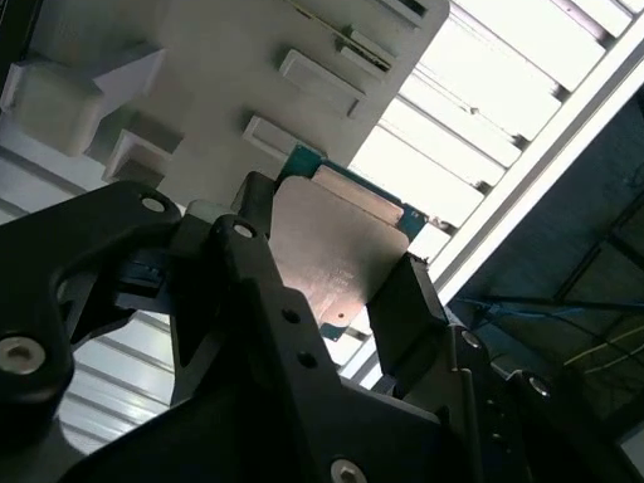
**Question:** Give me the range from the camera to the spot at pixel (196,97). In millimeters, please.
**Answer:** 326 millimeters

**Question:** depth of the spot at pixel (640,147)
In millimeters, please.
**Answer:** 1203 millimeters

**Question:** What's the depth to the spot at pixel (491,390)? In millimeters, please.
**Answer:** 98 millimeters

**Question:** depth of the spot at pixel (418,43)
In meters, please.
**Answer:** 0.320 meters

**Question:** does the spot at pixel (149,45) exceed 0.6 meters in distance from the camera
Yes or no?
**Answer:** no

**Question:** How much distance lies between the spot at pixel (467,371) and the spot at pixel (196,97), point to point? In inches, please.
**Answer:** 11.0 inches

